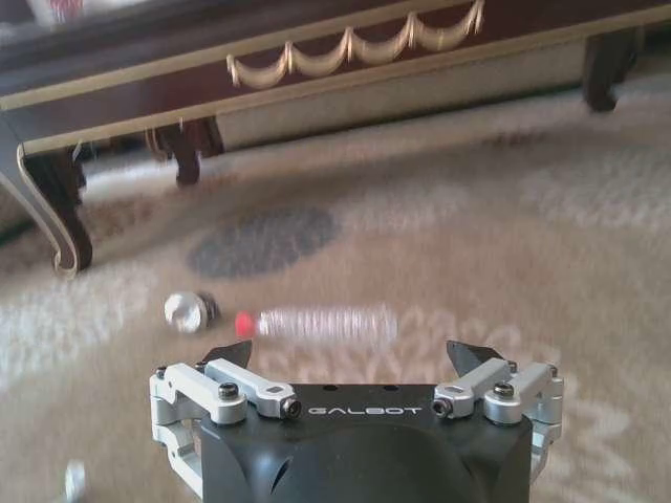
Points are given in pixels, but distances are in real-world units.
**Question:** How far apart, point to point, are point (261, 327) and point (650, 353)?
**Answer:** ~493 millimetres

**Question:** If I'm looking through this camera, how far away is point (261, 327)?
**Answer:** ~612 millimetres

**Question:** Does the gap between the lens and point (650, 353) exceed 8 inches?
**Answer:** yes

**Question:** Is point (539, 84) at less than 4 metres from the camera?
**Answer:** yes

